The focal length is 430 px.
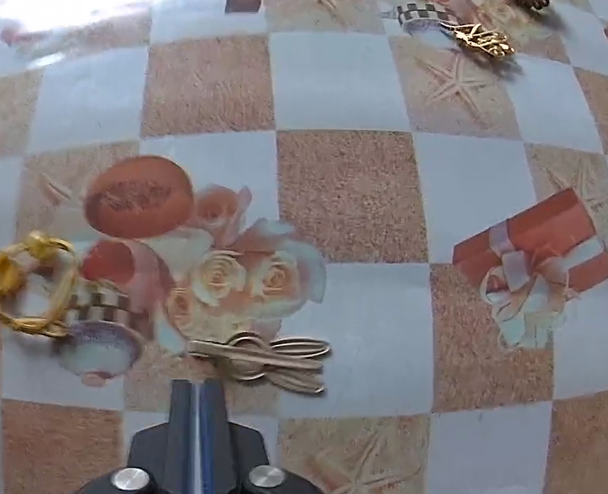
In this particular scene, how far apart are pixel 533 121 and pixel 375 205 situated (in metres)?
0.12

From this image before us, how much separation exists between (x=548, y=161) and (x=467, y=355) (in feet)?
0.38

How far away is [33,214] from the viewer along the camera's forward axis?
0.601 ft

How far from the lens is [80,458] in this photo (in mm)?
154

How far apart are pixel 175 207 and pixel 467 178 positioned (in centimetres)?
14.0

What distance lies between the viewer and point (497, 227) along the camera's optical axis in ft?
0.63

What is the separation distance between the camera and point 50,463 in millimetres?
152

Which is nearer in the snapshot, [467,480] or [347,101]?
[467,480]

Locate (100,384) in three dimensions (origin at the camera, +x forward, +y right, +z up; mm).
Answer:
(164, -86, -60)

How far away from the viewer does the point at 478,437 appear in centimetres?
16.8

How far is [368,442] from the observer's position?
6.50 inches

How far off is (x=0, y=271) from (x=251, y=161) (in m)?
0.13

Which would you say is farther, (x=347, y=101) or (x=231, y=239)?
(x=347, y=101)

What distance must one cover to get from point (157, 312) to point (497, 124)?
19.6 centimetres

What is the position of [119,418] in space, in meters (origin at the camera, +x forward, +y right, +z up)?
(0.161, -0.076, -0.073)

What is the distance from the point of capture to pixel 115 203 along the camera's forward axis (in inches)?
7.34

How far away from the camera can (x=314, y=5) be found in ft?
0.73

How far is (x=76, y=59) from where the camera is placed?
210 millimetres

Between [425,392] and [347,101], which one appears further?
[347,101]

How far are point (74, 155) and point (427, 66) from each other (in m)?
0.19

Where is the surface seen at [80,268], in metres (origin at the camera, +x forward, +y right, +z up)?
(0.177, -0.101, -0.009)
